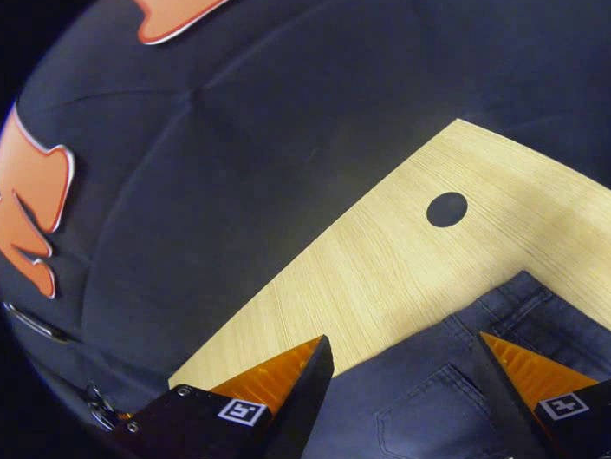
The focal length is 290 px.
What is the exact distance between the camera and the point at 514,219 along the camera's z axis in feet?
0.770

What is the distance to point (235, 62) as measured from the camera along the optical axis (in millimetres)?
233

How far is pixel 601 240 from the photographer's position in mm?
144

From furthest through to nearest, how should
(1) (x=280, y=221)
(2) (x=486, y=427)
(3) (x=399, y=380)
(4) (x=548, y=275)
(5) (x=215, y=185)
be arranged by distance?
(1) (x=280, y=221)
(5) (x=215, y=185)
(3) (x=399, y=380)
(4) (x=548, y=275)
(2) (x=486, y=427)

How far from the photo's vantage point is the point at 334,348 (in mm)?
325

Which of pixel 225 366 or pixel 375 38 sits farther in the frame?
pixel 225 366

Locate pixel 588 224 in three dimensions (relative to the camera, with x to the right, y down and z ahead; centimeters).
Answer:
(26.6, -0.5, 16.2)

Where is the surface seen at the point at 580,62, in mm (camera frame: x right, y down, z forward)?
(425, -341, 205)

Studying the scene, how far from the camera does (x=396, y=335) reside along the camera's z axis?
10.62 inches

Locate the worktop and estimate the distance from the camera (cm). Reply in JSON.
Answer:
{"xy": [393, 271], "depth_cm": 32.4}

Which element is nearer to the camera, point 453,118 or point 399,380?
point 399,380

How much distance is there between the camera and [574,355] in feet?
0.350

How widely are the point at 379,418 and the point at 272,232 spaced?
326 millimetres

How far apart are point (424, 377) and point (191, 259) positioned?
1.185 ft

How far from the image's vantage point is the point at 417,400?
0.202 meters

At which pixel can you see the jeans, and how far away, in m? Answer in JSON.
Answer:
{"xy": [437, 419], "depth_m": 0.175}

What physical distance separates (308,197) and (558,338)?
368 millimetres

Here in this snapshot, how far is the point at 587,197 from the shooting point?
172mm

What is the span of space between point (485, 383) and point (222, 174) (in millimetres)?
341
